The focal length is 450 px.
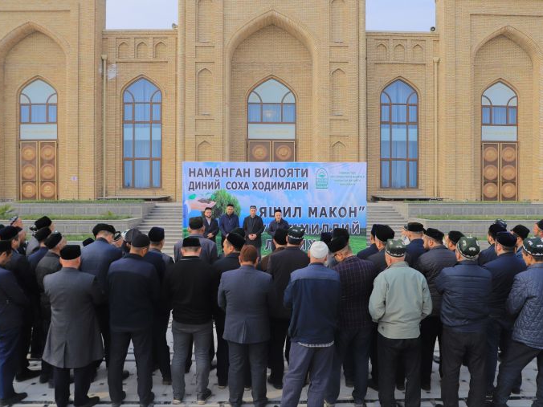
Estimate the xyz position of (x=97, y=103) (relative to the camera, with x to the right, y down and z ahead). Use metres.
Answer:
(-7.66, -4.43, 19.89)

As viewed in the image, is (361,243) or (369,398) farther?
(361,243)

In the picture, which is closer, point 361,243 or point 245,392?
point 245,392

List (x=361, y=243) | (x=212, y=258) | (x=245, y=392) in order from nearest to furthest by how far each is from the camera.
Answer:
1. (x=245, y=392)
2. (x=212, y=258)
3. (x=361, y=243)

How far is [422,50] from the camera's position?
67.3 feet

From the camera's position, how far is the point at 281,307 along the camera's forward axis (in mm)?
4480

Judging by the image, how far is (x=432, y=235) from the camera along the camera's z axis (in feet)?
16.4

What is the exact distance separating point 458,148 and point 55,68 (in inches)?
722

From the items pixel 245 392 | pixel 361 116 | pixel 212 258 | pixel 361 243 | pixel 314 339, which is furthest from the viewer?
pixel 361 116

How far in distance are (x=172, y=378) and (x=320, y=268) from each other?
1.98m

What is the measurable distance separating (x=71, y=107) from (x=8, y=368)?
17391 mm

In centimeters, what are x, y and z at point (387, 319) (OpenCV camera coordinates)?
(106, 107, 412)

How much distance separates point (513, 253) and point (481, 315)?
1019 millimetres

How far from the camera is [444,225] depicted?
46.2 ft

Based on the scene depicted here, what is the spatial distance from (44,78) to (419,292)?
2080 centimetres

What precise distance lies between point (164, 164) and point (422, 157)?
38.9 ft

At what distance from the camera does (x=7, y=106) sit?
20365mm

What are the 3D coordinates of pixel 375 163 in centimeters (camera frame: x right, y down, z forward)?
(478, -185, 2071)

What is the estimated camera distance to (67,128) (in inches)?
775

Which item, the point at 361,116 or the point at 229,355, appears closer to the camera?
the point at 229,355

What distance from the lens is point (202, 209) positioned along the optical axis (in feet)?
30.3

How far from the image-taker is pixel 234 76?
66.9 ft

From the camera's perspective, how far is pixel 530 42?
20119 millimetres
